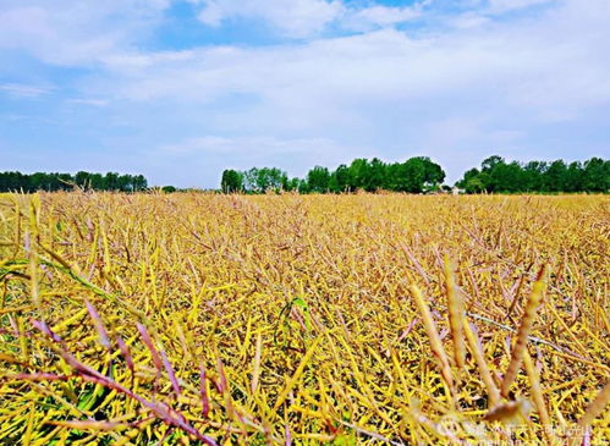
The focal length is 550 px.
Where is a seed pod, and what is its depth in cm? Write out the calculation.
Position in the image: (525, 331)
Edge pixels: (504, 396), (544, 265)
Apparent size = sqrt((544 - 504)**2 + (396 - 265)**2) = 137 px
Actual size ~ 6.0 cm
Depth = focal length * actual size / apparent size = 550 * 6.0 / 137 = 24.1 cm
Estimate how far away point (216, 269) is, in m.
0.278
